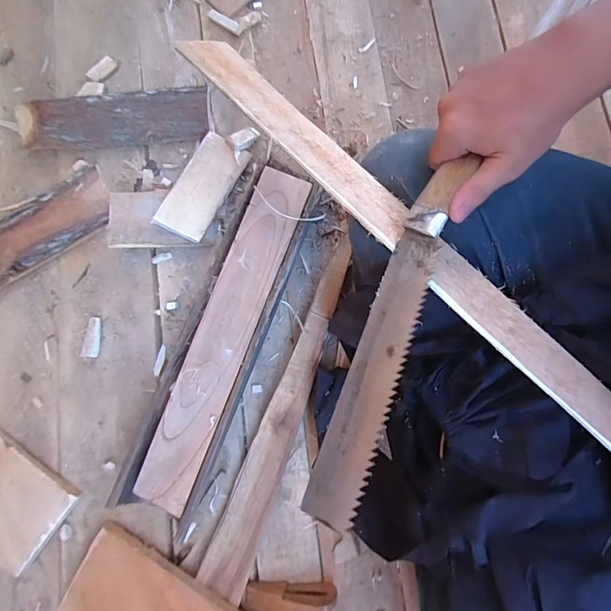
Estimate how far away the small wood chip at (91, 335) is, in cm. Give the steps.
Edges: (98, 316), (88, 359)
True size ≈ 5.4 cm
Size in pixels = √((98 - 88)² + (359 - 316)²) = 44 px
Focal length ≈ 390 px
Distance = focal length × true size / size in pixels = 390 × 5.4 / 44 = 47.9 cm
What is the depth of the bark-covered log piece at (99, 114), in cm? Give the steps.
Edges: (19, 129), (208, 114)
True size ≈ 26.0 cm
Size in pixels = √((208 - 19)² + (129 - 114)²) = 190 px
Distance = focal length × true size / size in pixels = 390 × 26.0 / 190 = 53.4 cm
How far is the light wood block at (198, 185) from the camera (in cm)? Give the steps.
Edges: (247, 128), (181, 237)
True size ≈ 16.4 cm
Size in pixels = √((247 - 181)² + (237 - 128)²) = 127 px
Distance = focal length × true size / size in pixels = 390 × 16.4 / 127 = 50.4 cm
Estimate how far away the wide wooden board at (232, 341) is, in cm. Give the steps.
Edges: (288, 173), (155, 505)
True size ≈ 39.8 cm
Size in pixels = √((288 - 155)² + (505 - 173)²) = 358 px
Distance = focal length × true size / size in pixels = 390 × 39.8 / 358 = 43.4 cm
